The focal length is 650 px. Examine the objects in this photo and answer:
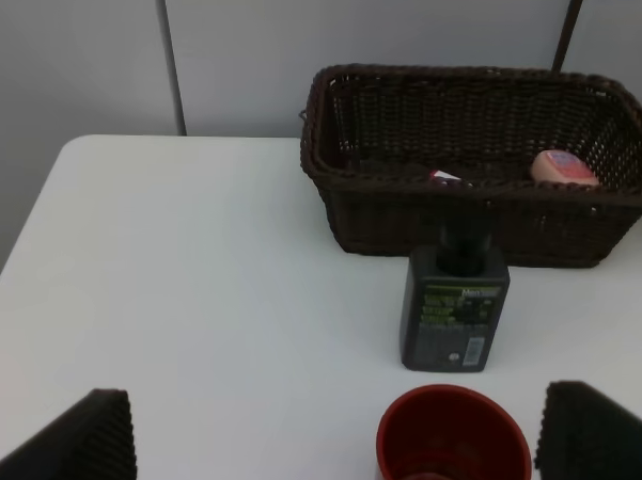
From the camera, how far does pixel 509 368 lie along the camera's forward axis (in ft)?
1.659

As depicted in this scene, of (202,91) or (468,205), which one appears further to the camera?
(202,91)

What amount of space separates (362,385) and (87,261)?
0.272 metres

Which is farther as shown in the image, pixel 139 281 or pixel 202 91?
pixel 202 91

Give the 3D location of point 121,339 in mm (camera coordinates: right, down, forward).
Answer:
(-159, 80, 518)

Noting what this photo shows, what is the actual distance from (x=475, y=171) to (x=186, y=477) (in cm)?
41.7

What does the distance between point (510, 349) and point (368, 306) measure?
0.386 feet

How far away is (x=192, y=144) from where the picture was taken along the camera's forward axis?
2.335ft

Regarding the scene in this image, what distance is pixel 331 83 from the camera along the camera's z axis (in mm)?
629

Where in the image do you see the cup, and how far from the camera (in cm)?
(453, 448), 42.2 cm

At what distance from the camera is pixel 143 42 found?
0.678m

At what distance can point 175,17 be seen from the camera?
26.01 inches

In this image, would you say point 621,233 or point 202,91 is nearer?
point 621,233

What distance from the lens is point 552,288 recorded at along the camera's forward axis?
0.567 meters

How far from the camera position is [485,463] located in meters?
0.407

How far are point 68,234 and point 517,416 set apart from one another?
1.378 ft

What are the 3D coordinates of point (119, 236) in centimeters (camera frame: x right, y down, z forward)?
(-18.8, -0.3, 60.5)

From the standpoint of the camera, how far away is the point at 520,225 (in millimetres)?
540
